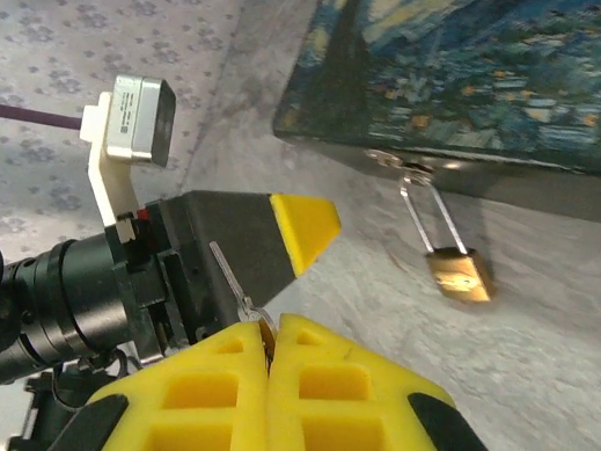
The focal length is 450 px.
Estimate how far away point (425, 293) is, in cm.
26.6
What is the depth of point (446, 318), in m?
0.25
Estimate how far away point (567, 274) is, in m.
0.20
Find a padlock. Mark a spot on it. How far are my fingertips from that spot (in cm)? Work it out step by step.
Where the fingertips would meet: pixel (267, 344), depth: about 9.3 cm
Padlock: pixel (460, 271), depth: about 22.7 cm
Ahead = object depth - fingertip depth = 22.7 - 9.3 = 13.4 cm
Right of the fingertips: about 9.9 cm
Down from the fingertips: about 1.4 cm
Total distance = sqrt(ahead^2 + right^2 + down^2) = sqrt(13.4^2 + 9.9^2 + 1.4^2) = 16.7 cm
